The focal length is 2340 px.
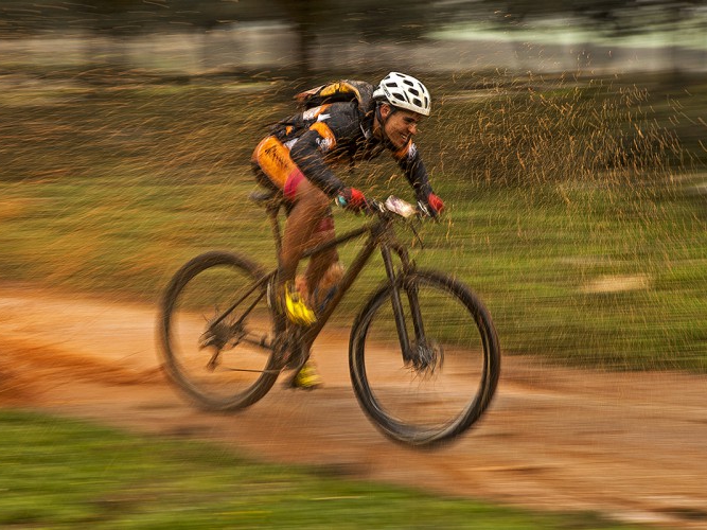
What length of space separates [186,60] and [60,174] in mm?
2424

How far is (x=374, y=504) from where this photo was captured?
31.8 feet

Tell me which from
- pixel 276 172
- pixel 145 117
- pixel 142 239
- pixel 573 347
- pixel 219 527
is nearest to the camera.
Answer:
pixel 219 527

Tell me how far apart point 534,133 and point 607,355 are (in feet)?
35.4

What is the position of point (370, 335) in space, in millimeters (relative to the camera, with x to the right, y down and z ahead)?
(83, 347, 11523)

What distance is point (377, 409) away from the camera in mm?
11460

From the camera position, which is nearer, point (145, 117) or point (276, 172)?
point (276, 172)

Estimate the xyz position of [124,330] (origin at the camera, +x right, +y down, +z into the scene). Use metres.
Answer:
(-1.62, 0.46, 16.62)

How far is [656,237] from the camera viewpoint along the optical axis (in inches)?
865

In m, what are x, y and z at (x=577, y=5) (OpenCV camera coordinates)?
(2.23, -2.59, 23.39)

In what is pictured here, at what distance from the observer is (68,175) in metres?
29.4

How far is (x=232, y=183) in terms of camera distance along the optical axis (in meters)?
28.4

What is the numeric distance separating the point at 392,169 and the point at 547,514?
17291 mm

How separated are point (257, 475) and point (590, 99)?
14.8 metres

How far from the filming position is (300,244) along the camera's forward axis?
11650 millimetres

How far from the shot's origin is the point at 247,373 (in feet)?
41.7

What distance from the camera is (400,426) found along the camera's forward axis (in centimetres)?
1130

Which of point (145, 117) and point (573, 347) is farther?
point (145, 117)

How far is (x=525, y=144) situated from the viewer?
2626 cm

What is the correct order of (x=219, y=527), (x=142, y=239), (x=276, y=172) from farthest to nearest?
(x=142, y=239), (x=276, y=172), (x=219, y=527)

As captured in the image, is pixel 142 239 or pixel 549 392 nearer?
pixel 549 392

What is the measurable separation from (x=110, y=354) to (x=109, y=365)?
1.83 feet

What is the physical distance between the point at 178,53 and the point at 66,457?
65.8 feet
